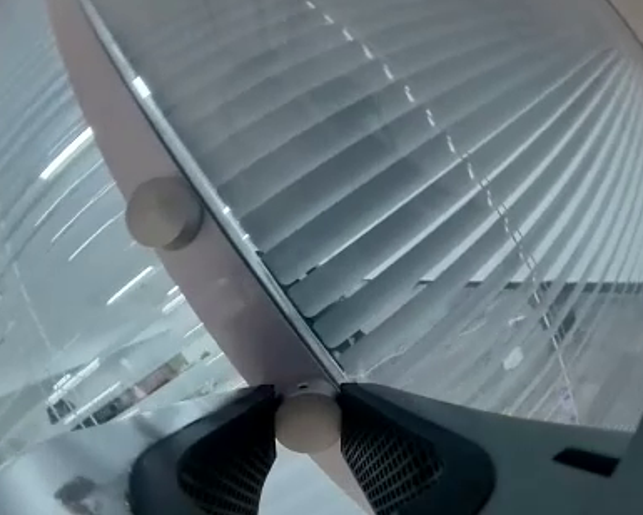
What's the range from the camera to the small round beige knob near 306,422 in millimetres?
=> 92 millimeters
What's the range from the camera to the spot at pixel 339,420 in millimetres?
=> 94 millimeters
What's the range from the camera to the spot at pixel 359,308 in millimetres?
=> 135 millimeters
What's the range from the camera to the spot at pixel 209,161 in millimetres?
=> 126 millimeters
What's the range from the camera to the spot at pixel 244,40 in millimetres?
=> 137 millimeters
